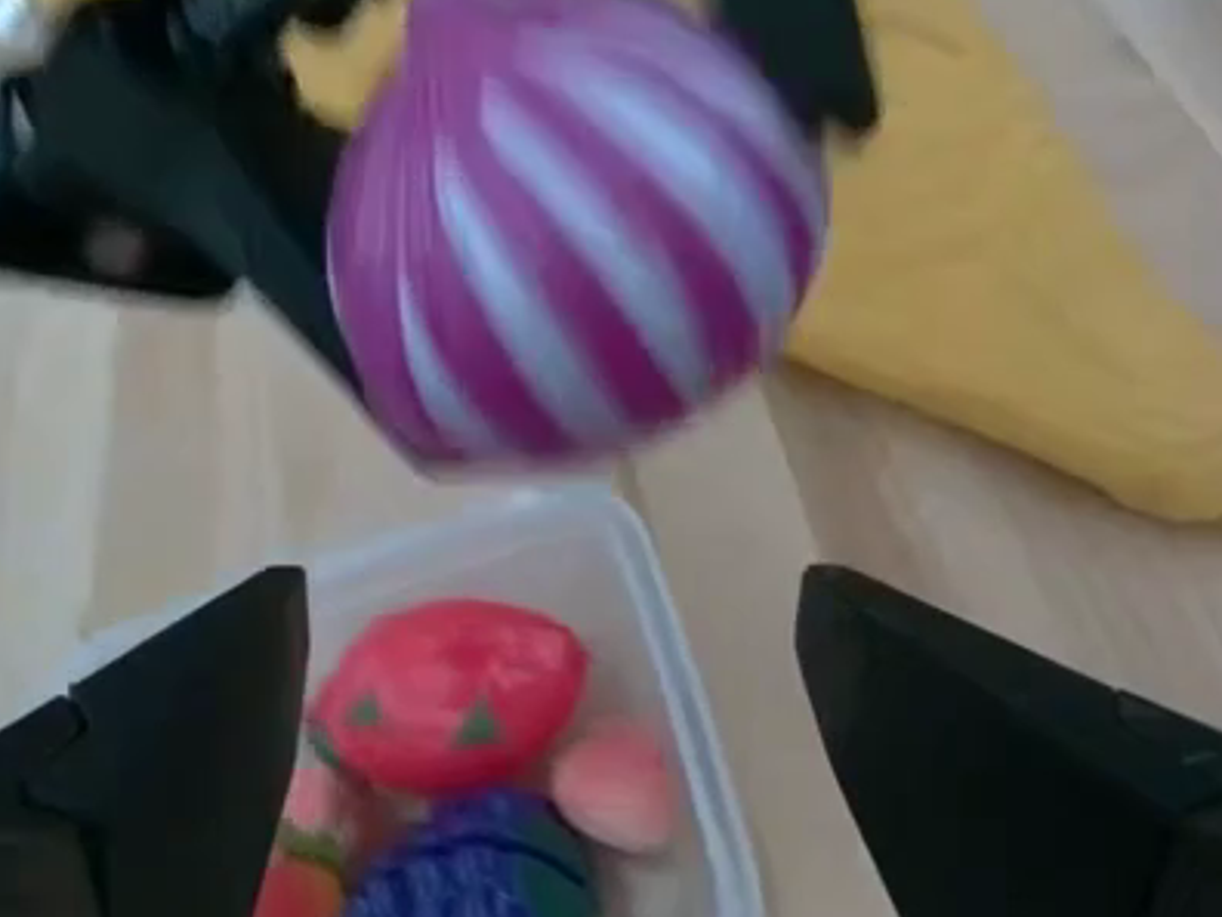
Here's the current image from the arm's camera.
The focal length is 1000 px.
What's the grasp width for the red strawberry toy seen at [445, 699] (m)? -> 0.053 m.
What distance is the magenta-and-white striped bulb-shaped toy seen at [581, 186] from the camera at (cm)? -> 8.3 cm.
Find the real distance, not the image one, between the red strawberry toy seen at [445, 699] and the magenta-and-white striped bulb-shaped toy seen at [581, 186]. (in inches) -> 6.7 in.
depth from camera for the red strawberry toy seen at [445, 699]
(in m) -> 0.231 m.
